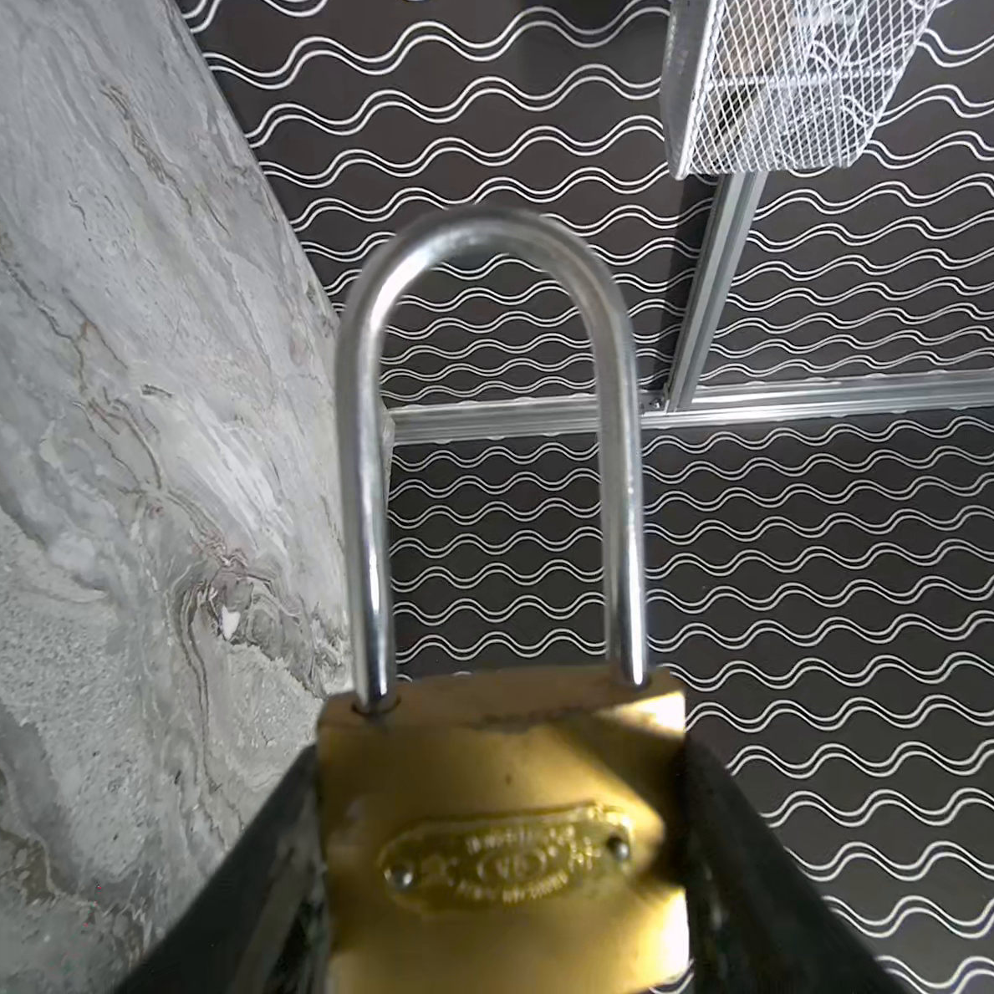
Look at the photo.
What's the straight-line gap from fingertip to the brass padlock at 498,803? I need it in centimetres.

1.1 centimetres

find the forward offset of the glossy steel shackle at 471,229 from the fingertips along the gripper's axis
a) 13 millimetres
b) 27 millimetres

b

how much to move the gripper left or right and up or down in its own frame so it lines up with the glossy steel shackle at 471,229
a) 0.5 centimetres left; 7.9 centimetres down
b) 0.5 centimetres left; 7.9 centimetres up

b

